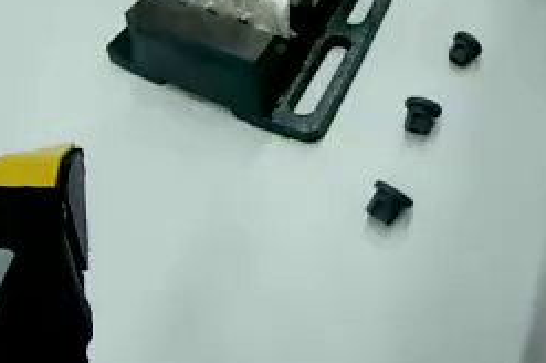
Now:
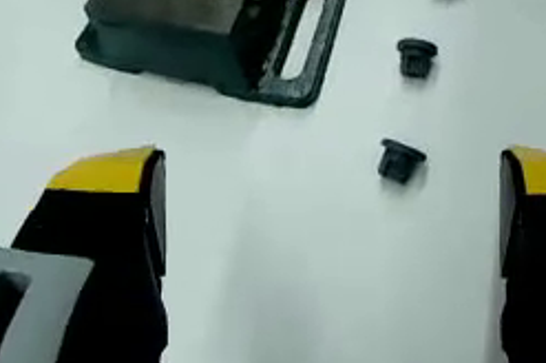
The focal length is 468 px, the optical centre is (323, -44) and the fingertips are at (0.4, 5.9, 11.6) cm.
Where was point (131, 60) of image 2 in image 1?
[158, 71]
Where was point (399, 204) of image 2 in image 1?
[382, 241]
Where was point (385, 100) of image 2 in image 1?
[386, 148]
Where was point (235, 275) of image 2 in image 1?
[217, 280]
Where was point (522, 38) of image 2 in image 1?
[524, 112]
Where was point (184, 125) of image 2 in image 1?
[194, 138]
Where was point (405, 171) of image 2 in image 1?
[391, 213]
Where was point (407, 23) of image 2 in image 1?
[419, 83]
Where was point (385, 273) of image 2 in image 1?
[357, 301]
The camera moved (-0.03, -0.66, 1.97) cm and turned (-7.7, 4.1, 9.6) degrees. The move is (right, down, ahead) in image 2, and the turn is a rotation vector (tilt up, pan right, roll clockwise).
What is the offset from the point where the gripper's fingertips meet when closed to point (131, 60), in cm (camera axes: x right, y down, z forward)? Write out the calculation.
Same point in image 1: (158, 71)
Lens distortion: large, but it mostly cancels out here
Without the rotation = (158, 71) rotated by (7.7, -4.1, -9.6) degrees = (141, 37)
Shift in y = 37 - 60 = -23 px
Pixels from centre = 37 - (-44) = 81 px
Depth = (focal length × move down - pixels from centre × move ahead) / shift = (468 × (-0.66) - 81 × 1.97) / (-23) = (-308.88 - 159.57) / (-23) = -468.45 / (-23) = 20.4 cm
Right of the camera ≈ -9.1 cm
Down from the camera ≈ 4.9 cm
Offset = (right, down, depth) - fingertips = (-9.1, 4.9, 20.4) - (0.4, 5.9, 11.6) = (-9.5, -1.0, 8.8) cm
Between the fingers? no
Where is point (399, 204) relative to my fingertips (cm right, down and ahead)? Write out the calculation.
Same point in image 1: (382, 241)
Lens distortion: too large to triangulate
Depth ≈ 16.6 cm
Right of the camera ≈ 3.0 cm
Down from the camera ≈ 9.8 cm
Offset = (right, down, depth) - fingertips = (3.0, 9.8, 16.6) - (0.4, 5.9, 11.6) = (2.6, 3.9, 5.0) cm
Between the fingers? no
